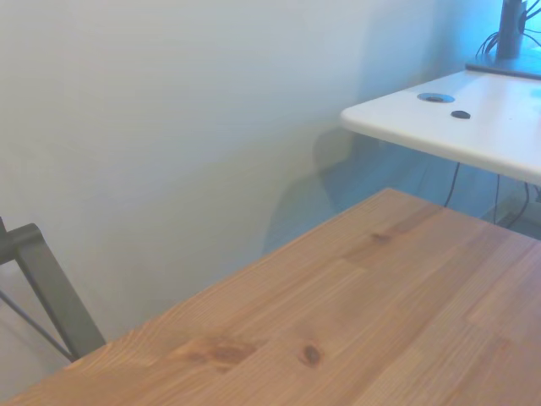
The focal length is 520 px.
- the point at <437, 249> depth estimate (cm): 53
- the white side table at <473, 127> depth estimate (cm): 83
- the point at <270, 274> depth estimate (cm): 48
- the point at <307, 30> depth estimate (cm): 87
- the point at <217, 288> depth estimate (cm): 46
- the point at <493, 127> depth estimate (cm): 83
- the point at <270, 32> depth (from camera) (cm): 81
